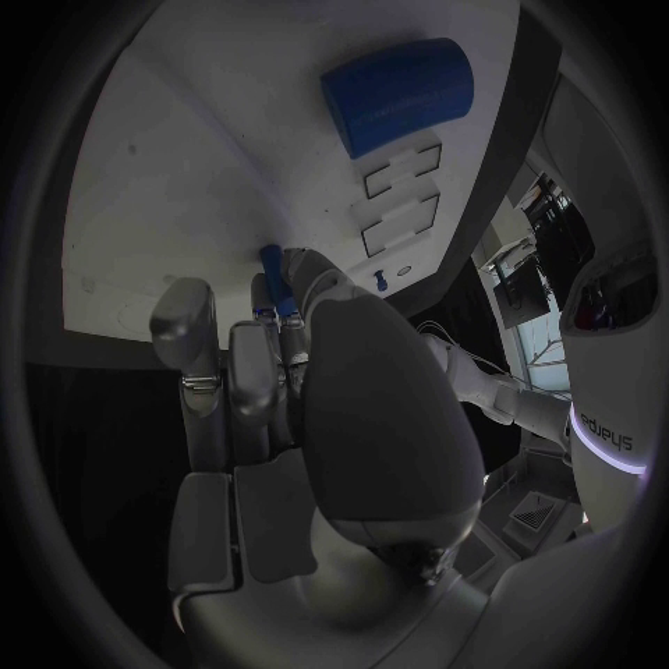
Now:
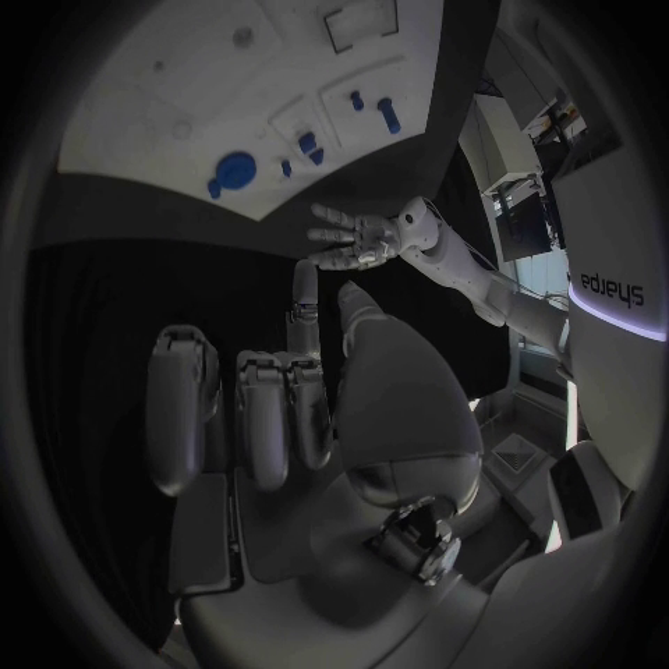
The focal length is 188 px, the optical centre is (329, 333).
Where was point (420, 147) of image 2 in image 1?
[431, 279]
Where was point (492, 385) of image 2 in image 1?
[505, 458]
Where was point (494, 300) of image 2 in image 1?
[501, 404]
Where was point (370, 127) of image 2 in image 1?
[388, 283]
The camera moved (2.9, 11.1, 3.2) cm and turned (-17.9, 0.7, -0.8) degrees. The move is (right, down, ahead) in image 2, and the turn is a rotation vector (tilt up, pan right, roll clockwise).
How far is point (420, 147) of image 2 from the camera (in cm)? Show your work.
In image 1: (431, 279)
Lens distortion: too large to triangulate
Estimated depth ≈ 28.7 cm
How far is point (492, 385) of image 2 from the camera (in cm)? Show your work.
In image 1: (505, 458)
Lens distortion: too large to triangulate
Estimated depth ≈ 100.3 cm
